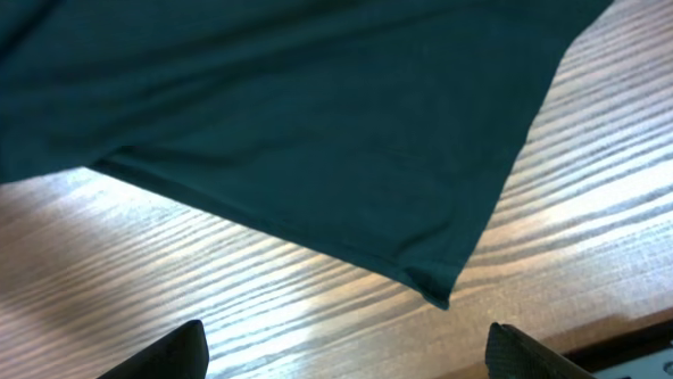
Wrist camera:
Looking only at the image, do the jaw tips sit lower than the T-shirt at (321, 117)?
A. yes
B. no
A
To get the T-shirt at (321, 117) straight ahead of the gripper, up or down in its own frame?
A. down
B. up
B
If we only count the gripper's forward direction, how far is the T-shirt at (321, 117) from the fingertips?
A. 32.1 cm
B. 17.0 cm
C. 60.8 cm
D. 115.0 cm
B
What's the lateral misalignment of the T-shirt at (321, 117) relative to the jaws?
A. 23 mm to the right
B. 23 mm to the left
B
